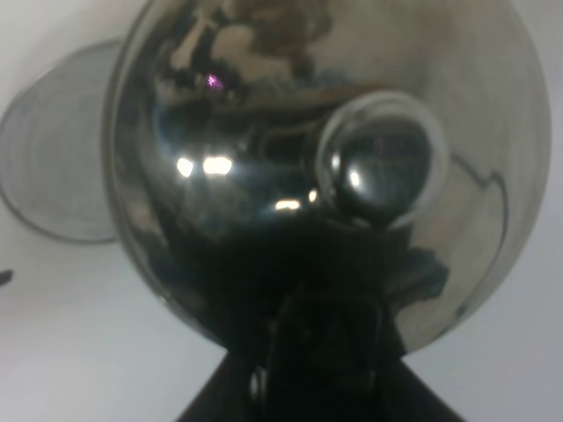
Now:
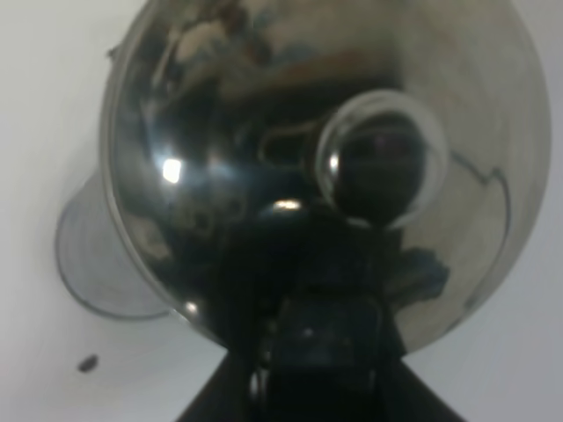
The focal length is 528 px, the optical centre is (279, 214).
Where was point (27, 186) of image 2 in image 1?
out of view
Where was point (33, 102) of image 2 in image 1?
out of view
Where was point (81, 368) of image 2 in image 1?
out of view
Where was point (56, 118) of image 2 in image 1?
out of view
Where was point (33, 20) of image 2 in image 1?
out of view
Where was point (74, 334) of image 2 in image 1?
out of view
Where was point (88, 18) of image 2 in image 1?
out of view
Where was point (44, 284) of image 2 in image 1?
out of view
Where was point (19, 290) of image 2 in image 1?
out of view
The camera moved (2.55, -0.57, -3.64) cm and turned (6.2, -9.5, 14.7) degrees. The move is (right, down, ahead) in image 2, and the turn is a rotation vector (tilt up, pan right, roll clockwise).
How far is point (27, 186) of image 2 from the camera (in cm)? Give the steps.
Match in image 1: out of view, so can't triangulate
Estimated depth ≈ 20.5 cm
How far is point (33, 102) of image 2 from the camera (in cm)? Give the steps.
Match in image 1: out of view, so can't triangulate
Estimated depth ≈ 19.3 cm
